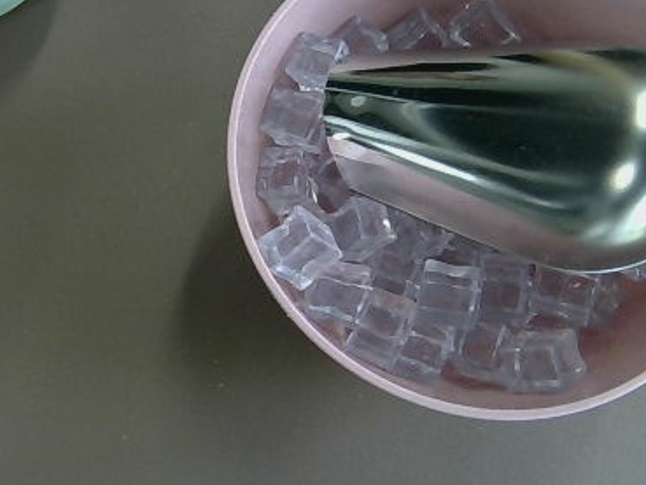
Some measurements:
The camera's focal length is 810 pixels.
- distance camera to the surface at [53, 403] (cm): 36
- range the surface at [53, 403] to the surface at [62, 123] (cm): 14
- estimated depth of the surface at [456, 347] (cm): 34
